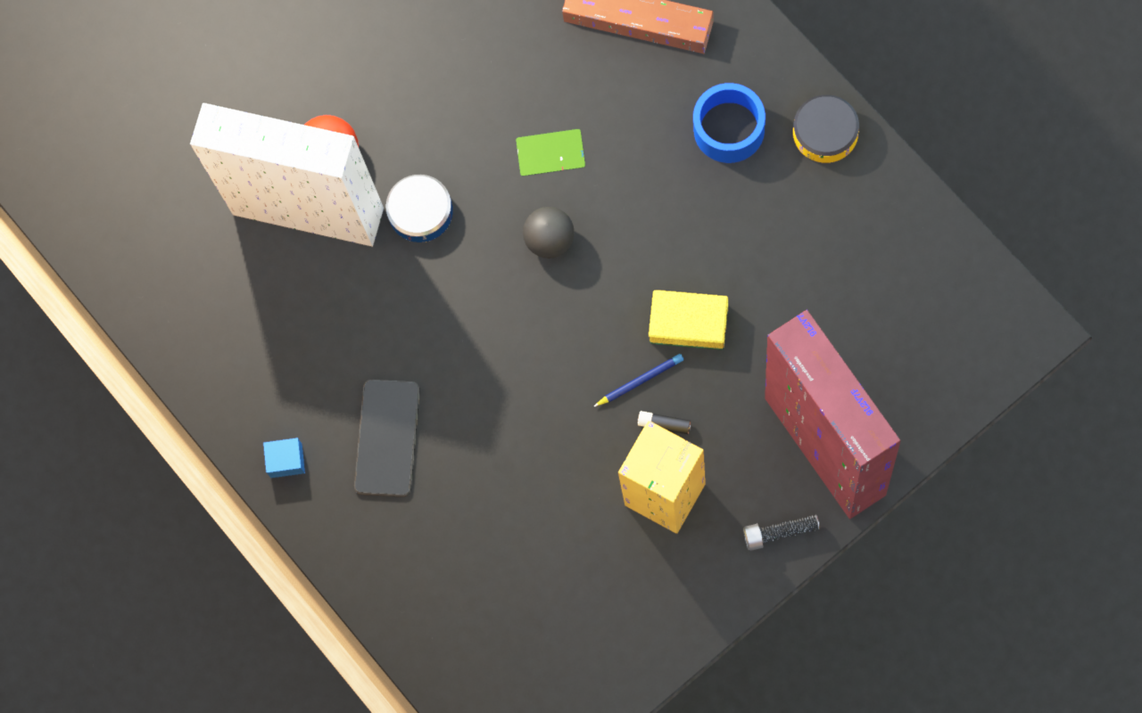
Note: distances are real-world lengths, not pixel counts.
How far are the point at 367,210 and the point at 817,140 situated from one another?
23.25 inches

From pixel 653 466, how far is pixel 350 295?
524 mm

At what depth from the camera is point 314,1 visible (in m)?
3.408

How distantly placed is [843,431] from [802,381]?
0.250 ft

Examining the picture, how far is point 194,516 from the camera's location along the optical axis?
162.65 inches

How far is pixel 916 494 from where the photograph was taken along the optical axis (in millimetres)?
4065

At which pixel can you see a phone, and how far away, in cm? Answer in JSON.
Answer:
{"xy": [386, 438], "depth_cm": 323.1}

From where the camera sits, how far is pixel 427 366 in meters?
3.262

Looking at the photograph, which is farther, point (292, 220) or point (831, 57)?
point (831, 57)

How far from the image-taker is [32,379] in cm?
421.2

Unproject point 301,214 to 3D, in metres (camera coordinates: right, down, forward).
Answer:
(-0.348, -0.183, 3.247)

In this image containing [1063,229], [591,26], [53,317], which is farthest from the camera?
[1063,229]

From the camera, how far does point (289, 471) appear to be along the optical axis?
10.552ft

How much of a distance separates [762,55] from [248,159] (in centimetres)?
72.1

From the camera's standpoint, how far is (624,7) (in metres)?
3.338

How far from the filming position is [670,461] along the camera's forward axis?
301.2 centimetres

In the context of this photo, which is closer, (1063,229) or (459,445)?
(459,445)

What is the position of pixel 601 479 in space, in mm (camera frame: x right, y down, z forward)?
(39, 156, 3207)
